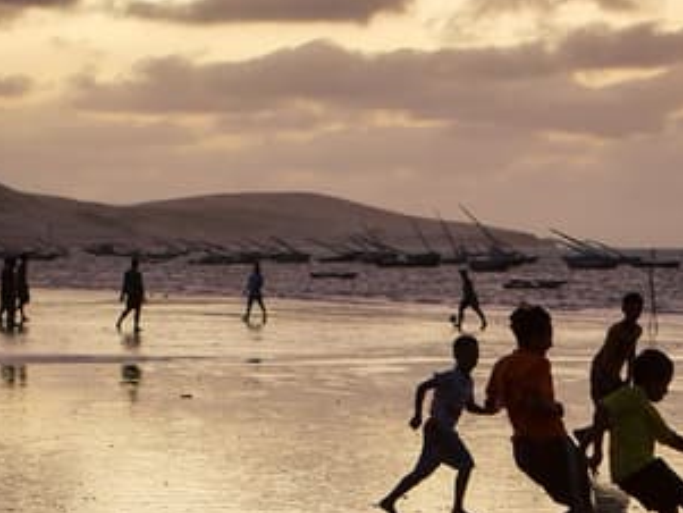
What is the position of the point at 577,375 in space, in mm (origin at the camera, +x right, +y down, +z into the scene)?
(4010, 2023, 33056)

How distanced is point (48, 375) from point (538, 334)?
19.6m

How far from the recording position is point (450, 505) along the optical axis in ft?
51.1

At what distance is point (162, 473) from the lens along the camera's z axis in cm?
1758

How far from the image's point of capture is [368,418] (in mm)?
23466

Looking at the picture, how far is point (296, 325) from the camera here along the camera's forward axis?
5199 cm

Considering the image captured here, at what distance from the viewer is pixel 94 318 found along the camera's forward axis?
183 ft

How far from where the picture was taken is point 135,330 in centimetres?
4660

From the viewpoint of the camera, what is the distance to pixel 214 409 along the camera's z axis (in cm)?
2442

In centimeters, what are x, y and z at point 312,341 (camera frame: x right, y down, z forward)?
(-64, 188, 4323)

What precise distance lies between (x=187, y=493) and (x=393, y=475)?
2.32 meters

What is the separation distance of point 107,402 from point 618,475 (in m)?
14.5

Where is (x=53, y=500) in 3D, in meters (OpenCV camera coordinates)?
(-2.30, 1.95, 15.78)

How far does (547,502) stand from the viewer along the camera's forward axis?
15.7 meters

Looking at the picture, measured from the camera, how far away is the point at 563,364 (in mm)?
36681
